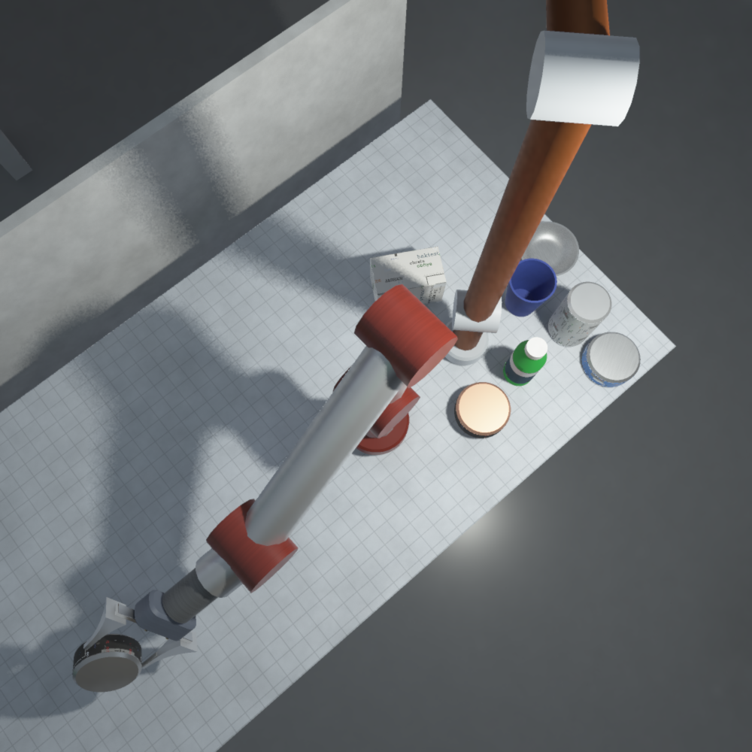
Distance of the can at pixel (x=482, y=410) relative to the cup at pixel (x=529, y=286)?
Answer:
23.1 cm.
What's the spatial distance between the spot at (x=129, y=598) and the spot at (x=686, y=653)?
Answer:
127.3 cm.
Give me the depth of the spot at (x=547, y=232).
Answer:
114.7 cm.
